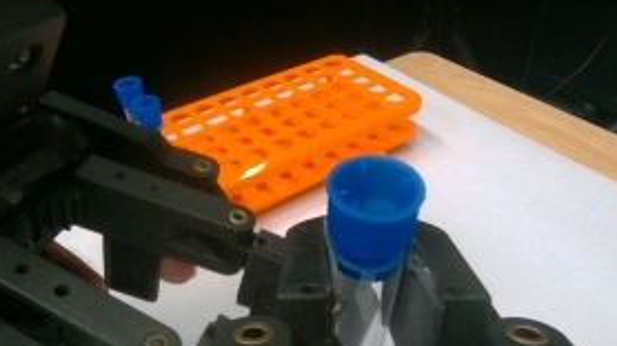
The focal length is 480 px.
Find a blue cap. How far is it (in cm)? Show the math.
Position in the image: (376, 185)
Opposite edges: (376, 156), (376, 278)
Size in pixels = 278 - 156 = 122 px
Actual size ≈ 1.9 cm
Distance = focal length × actual size / size in pixels = 480 × 1.9 / 122 = 7.5 cm
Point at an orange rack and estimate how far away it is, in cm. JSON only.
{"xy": [322, 114], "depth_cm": 39.2}
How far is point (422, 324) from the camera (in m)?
0.078
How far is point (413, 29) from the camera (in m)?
1.546
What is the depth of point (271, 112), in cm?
40.2
